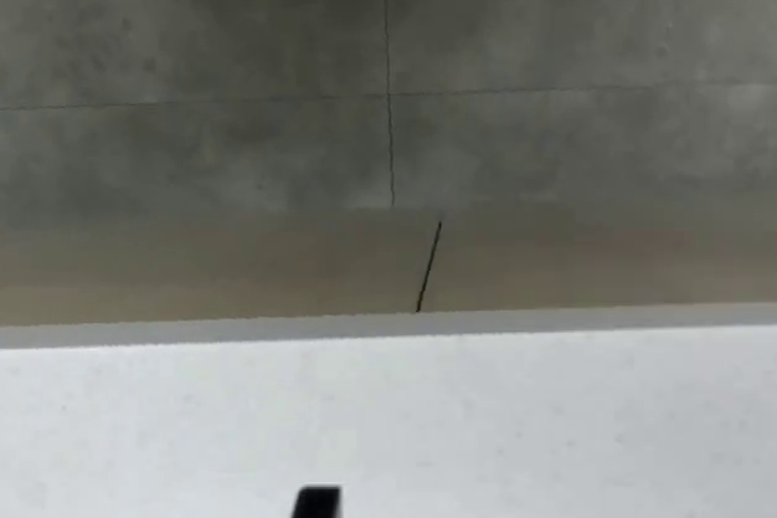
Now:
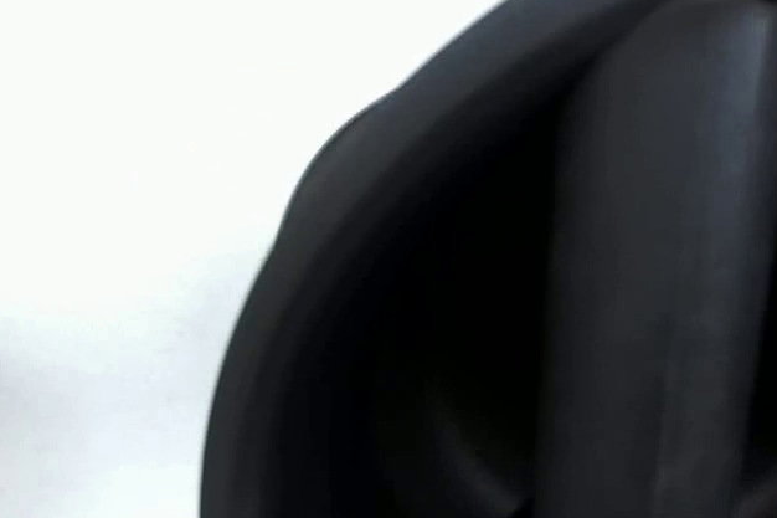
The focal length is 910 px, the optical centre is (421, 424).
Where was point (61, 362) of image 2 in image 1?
out of view
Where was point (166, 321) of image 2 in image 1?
out of view
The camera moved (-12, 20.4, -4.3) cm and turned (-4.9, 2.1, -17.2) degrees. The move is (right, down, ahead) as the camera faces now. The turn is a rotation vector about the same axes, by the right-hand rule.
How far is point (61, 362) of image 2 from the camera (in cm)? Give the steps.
Same point in image 1: out of view, so can't triangulate
Estimated depth: about 53.2 cm
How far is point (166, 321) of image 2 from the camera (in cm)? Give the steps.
Same point in image 1: out of view, so can't triangulate
Estimated depth: about 51.5 cm
